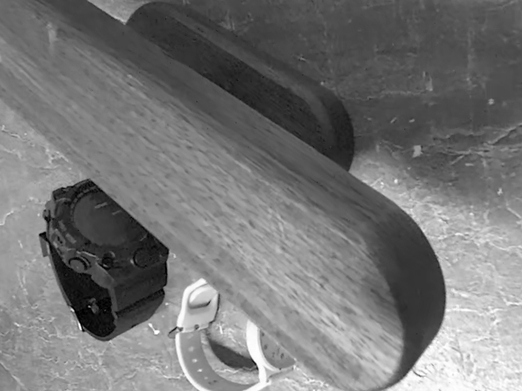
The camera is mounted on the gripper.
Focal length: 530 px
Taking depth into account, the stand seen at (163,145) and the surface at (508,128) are 11.8 cm apart.
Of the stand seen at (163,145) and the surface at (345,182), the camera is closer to the surface at (345,182).
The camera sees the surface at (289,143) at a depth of 14.7 cm.
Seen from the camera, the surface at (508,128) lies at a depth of 18.1 cm.
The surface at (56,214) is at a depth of 26.2 cm.
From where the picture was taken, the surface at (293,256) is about 14.0 cm away.
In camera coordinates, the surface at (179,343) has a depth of 26.7 cm.
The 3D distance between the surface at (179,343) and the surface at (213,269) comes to 11.7 cm.
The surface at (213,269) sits 16.2 cm from the camera.
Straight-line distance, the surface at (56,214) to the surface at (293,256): 16.0 cm.
